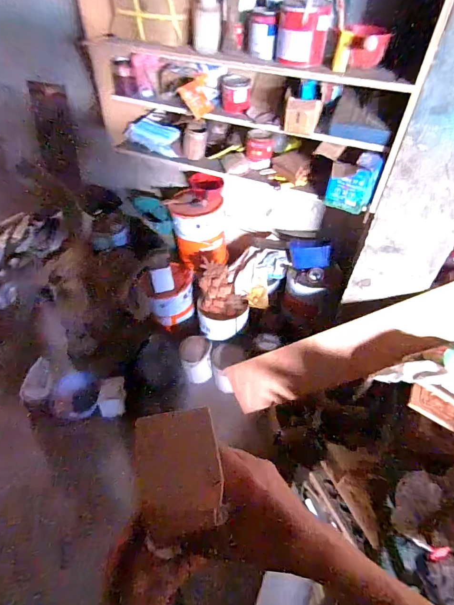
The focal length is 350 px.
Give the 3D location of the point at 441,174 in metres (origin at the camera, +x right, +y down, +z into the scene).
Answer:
(0.682, -0.407, 1.083)

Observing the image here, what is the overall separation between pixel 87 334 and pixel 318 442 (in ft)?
3.936

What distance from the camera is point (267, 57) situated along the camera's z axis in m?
1.101

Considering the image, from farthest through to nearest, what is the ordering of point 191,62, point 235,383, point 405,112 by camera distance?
1. point 235,383
2. point 191,62
3. point 405,112

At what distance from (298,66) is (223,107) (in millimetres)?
337

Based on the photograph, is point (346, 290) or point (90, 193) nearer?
point (346, 290)

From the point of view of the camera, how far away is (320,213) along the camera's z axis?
5.835 ft

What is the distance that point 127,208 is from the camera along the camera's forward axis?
2.128m

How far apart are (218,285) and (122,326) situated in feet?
1.837

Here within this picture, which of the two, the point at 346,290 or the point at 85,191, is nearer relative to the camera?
the point at 346,290

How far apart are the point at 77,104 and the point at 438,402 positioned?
2325mm

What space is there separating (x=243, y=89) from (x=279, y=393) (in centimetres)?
127.2

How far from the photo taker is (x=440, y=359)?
130.8cm

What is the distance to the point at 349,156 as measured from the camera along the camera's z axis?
3.789ft

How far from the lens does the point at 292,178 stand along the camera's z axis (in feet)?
4.163

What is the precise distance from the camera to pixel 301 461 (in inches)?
60.19

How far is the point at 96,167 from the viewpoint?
2045 mm

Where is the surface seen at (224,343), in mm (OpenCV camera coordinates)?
(-13, 218, 1861)

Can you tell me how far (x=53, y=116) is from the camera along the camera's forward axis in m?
1.919

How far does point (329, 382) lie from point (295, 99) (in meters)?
1.143

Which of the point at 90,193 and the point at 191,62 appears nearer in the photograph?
the point at 191,62

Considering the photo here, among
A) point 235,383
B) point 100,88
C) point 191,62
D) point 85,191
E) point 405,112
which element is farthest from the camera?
point 85,191

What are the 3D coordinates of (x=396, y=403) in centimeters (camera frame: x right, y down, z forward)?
(62.3, 36.9, 129.0)
